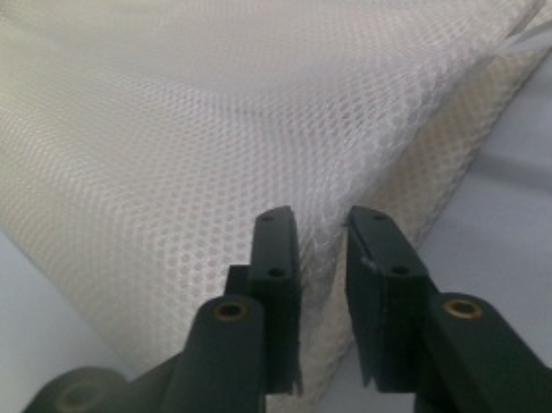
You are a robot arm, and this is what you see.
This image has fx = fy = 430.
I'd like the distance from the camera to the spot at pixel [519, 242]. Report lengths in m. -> 0.145 metres
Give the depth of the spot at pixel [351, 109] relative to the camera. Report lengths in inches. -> 6.9 inches
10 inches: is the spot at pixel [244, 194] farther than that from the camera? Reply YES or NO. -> NO
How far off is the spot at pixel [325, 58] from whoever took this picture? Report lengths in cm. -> 21.6 centimetres
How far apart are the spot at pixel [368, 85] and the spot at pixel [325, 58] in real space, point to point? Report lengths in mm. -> 45 millimetres
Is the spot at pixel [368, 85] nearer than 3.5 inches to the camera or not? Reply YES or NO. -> NO
